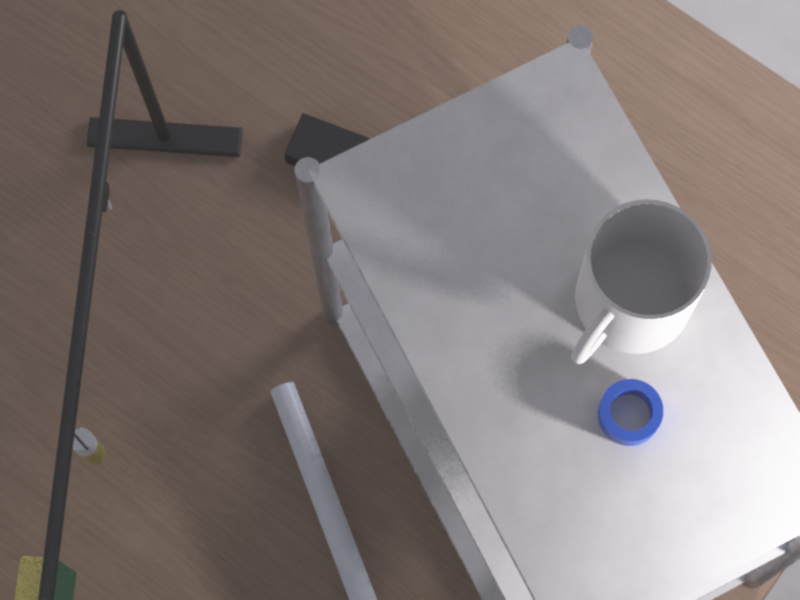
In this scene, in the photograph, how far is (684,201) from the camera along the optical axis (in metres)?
1.97

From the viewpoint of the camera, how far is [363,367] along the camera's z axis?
1.91 metres

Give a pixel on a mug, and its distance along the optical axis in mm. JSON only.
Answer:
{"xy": [640, 278], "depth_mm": 1475}

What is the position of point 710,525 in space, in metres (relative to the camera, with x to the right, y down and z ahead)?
(0.233, 0.169, 1.428)

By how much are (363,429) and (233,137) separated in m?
0.34

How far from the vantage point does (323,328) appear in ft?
6.36

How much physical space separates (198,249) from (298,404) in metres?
0.20

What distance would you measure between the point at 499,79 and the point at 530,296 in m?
0.18

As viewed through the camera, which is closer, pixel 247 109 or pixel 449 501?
pixel 449 501

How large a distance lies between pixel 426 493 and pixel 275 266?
0.923ft

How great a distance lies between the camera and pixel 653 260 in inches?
58.20

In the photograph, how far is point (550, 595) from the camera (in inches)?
55.73

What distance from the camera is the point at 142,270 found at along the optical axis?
1.96 metres

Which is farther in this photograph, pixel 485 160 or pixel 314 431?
pixel 314 431

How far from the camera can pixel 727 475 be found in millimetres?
1438

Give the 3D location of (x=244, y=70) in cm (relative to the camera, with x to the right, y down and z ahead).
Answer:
(-16.4, -24.2, 201.3)

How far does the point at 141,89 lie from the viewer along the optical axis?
1.84 meters

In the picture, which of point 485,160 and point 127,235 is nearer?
point 485,160
